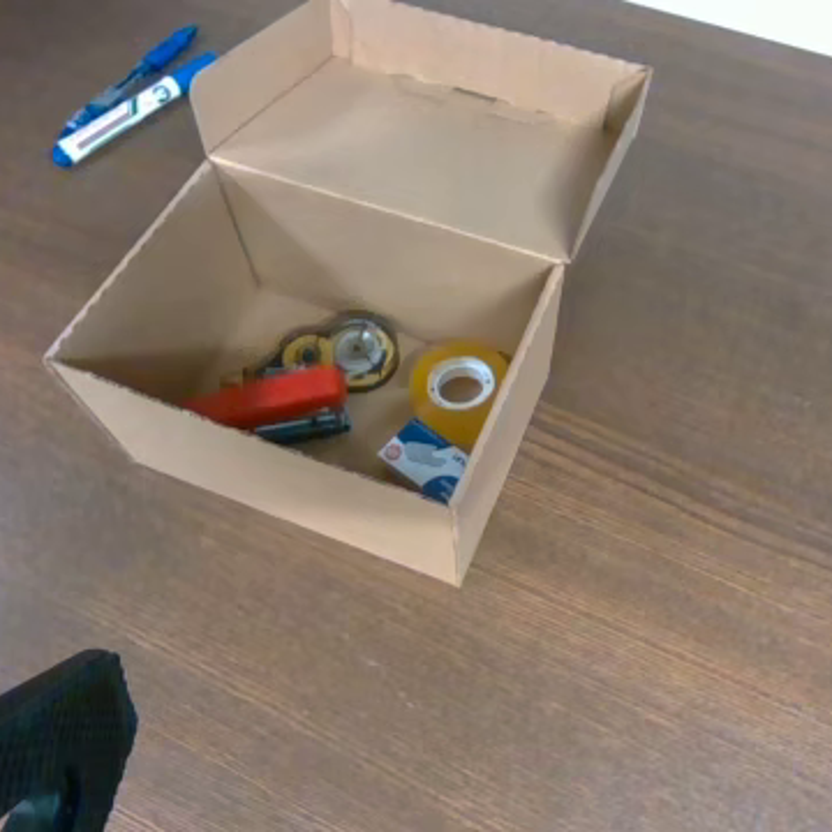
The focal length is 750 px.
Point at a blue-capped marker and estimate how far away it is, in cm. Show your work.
Pixel: (130, 114)
Edges: (54, 160), (213, 58)
Span in pixels = sqrt((213 - 54)^2 + (160 - 58)^2) = 189 px
True span ≈ 13.8 cm
Depth = focal length * true span / span in pixels = 750 * 13.8 / 189 = 54.8 cm
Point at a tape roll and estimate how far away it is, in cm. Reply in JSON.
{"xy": [458, 373], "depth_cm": 42.1}
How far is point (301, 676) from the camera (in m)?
0.35
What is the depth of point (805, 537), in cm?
38.9
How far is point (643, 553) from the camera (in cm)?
38.4
